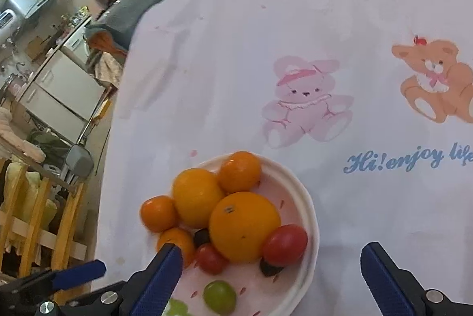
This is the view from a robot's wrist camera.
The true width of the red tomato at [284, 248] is 0.031 m.
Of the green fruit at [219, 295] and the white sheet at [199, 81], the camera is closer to the green fruit.
